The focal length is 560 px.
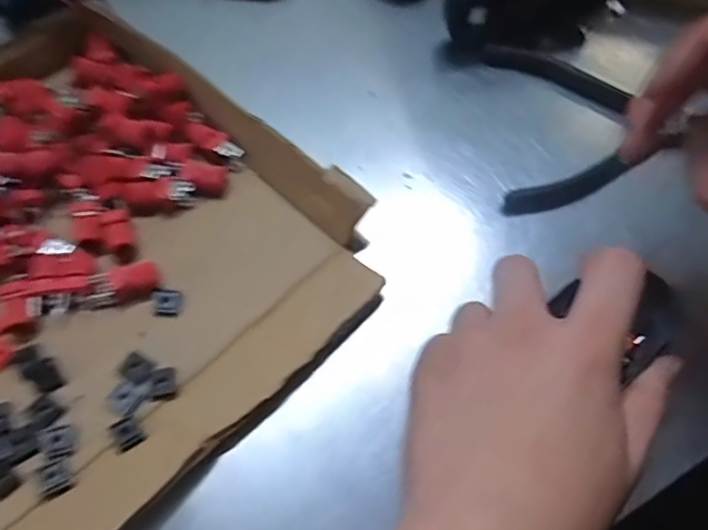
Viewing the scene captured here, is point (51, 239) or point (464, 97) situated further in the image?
point (464, 97)

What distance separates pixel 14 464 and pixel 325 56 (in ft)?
1.141

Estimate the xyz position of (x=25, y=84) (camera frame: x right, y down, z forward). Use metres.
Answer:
(-0.195, -0.107, 0.335)

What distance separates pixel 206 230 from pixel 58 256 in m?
0.074

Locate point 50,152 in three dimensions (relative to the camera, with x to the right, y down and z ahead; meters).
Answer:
(-0.162, -0.060, 0.301)

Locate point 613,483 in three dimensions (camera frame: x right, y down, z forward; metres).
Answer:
(0.090, 0.076, 0.195)

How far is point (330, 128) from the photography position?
0.476 m

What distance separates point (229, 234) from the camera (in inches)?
11.99

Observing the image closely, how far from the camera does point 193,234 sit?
30.4cm

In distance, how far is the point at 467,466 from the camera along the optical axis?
19.8cm

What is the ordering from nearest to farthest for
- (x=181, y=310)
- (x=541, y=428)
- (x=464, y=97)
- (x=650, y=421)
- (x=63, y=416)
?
(x=541, y=428) < (x=650, y=421) < (x=63, y=416) < (x=181, y=310) < (x=464, y=97)

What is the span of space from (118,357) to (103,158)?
4.47 inches

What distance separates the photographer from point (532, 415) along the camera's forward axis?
0.199 m

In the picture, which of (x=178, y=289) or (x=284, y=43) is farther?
(x=284, y=43)

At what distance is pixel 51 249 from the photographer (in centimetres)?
28.8

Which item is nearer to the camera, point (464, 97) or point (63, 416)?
point (63, 416)

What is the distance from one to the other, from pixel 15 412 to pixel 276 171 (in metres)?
0.172

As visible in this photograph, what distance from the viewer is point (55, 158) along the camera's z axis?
0.302 m

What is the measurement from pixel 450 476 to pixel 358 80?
0.341m

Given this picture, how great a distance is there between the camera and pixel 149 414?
25.8 cm

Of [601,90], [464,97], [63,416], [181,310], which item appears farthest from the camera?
[464,97]

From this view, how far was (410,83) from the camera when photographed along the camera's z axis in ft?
1.451

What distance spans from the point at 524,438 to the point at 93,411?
0.617 feet
